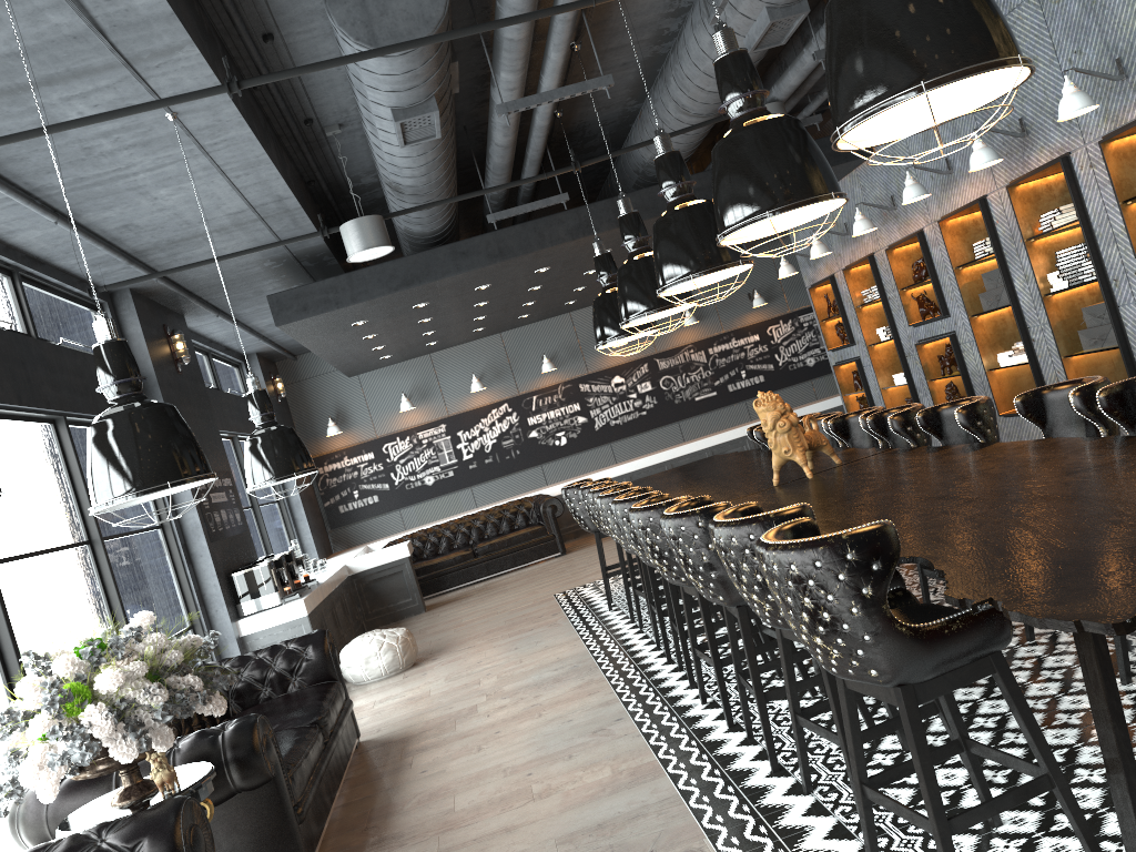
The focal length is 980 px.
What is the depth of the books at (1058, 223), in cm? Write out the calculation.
Endpoints: (1039, 221), (1078, 221)
Real size ≈ 29.4 cm
Size in pixels = 1078 - 1039 = 39 px
Depth = focal length * real size / size in pixels = 980 * 29.4 / 39 = 738.8 cm
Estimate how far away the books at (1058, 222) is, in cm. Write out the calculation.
Endpoints: (1039, 227), (1076, 214)
Real size ≈ 29.5 cm
Size in pixels = sqrt((1076 - 1039)^2 + (227 - 214)^2) = 39 px
Depth = focal length * real size / size in pixels = 980 * 29.5 / 39 = 741.3 cm
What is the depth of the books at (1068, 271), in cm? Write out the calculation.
Endpoints: (1055, 271), (1084, 271)
Real size ≈ 21.5 cm
Size in pixels = 1084 - 1055 = 29 px
Depth = focal length * real size / size in pixels = 980 * 21.5 / 29 = 726.6 cm
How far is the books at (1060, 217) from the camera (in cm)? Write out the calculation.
Endpoints: (1039, 224), (1075, 211)
Real size ≈ 28.4 cm
Size in pixels = sqrt((1075 - 1039)^2 + (224 - 211)^2) = 38 px
Depth = focal length * real size / size in pixels = 980 * 28.4 / 38 = 732.4 cm
